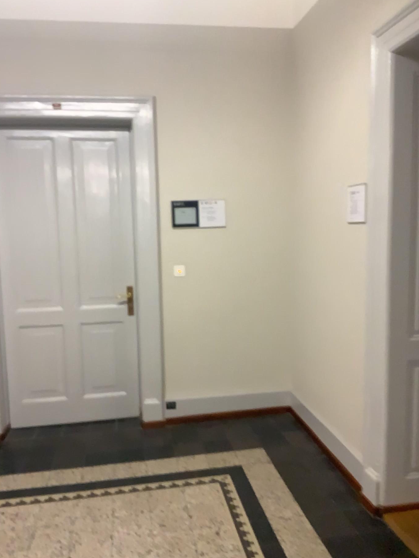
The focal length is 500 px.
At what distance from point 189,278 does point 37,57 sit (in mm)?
1931

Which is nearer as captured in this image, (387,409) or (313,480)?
(387,409)

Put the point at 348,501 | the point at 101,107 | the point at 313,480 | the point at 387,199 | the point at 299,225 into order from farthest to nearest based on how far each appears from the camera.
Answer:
the point at 299,225
the point at 101,107
the point at 313,480
the point at 348,501
the point at 387,199

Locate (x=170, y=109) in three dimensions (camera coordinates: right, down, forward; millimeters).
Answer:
(-288, -1263, 3667)

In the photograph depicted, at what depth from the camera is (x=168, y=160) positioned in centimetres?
370

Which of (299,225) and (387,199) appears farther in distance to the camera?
(299,225)

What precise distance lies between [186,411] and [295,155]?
7.10ft

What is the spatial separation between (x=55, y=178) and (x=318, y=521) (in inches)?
114

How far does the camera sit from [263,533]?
8.14 feet

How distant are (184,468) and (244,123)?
250 cm

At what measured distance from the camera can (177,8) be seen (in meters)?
3.42

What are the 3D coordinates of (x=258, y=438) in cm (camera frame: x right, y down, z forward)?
(35, 116, 360)

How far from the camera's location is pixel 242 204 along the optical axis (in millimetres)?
3841

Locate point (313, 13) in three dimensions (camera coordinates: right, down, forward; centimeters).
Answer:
(72, -184, 339)

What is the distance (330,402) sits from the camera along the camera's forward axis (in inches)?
131

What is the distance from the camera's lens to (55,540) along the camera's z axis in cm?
246

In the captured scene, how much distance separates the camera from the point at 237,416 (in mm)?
3946

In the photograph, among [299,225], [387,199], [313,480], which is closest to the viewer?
[387,199]

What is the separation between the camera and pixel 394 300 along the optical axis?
2.50 m

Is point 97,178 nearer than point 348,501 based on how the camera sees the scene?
No

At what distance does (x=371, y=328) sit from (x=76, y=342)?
2291 mm

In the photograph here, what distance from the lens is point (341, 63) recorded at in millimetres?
2952

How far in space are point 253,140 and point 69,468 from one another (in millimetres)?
2662
